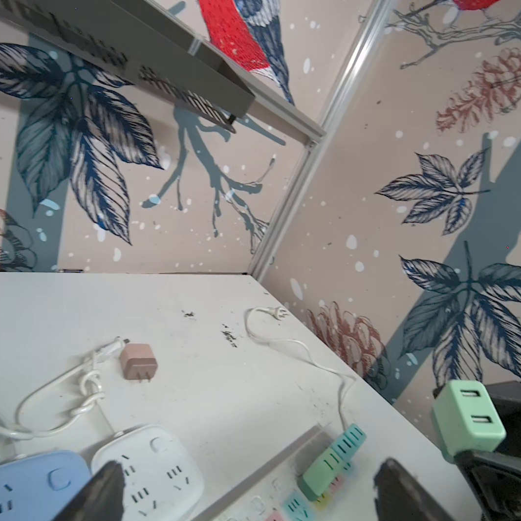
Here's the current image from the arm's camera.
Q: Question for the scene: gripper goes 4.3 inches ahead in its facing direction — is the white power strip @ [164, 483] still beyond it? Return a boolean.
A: True
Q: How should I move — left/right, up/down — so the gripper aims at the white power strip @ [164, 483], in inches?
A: The end effector points straight at the white power strip @ [164, 483] after shifting 3.2 inches left and 9.0 inches down.
